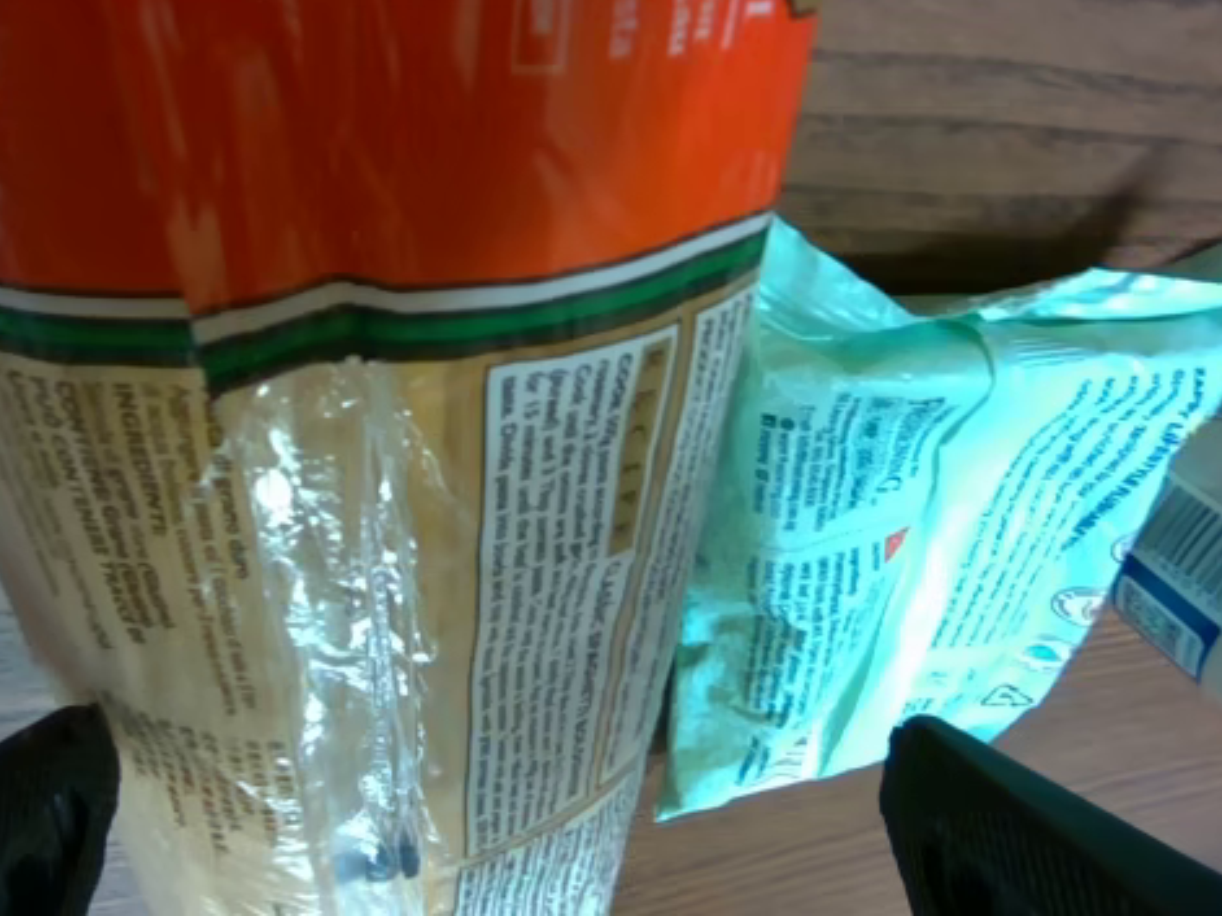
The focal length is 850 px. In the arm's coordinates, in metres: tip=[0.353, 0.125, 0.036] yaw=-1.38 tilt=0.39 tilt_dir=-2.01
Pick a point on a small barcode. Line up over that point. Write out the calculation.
Small barcode: pixel (1199, 543)
Going straight down, the gripper lands at: (496, 737)
Error right in the picture ≈ 0.104 m
Error up in the picture ≈ 0.002 m
Picture right, in the arm's axes = (cos(yaw), sin(yaw)) = (cos(-1.38), sin(-1.38)) = (0.190, -0.982)
Picture up, in the arm's axes = (-sin(yaw), cos(yaw)) = (0.982, 0.190)
Move = error right · picture right + error up · picture up = 0.104 · (0.190, -0.982) + 0.002 · (0.982, 0.190) = (0.022, -0.102) m
New position = tip + move = (0.353, 0.125) + (0.022, -0.102) = (0.375, 0.023) m
Distance to move = √(0.022² + (-0.102)²) = 0.104 m
Lined up before the move (within 0.02 m)? 0.104 ≥ 0.02, so no
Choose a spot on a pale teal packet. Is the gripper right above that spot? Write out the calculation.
Pale teal packet: pixel (958, 432)
Going straight down, the gripper lands at: (496, 737)
Error right in the picture ≈ 0.065 m
Error up in the picture ≈ 0.022 m
Picture right, in the arm's axes = (cos(yaw), sin(yaw)) = (cos(-1.38), sin(-1.38)) = (0.190, -0.982)
Picture up, in the arm's axes = (-sin(yaw), cos(yaw)) = (0.982, 0.190)
Move = error right · picture right + error up · picture up = 0.065 · (0.190, -0.982) + 0.022 · (0.982, 0.190) = (0.034, -0.060) m
New position = tip + move = (0.353, 0.125) + (0.034, -0.060) = (0.387, 0.065) m
Distance to move = √(0.034² + (-0.060)²) = 0.069 m
Lined up (within 0.02 m)? 0.069 ≥ 0.02, so no
